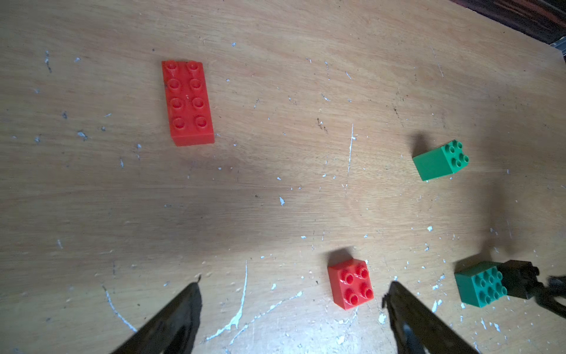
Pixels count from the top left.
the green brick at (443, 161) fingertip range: 23.5 cm
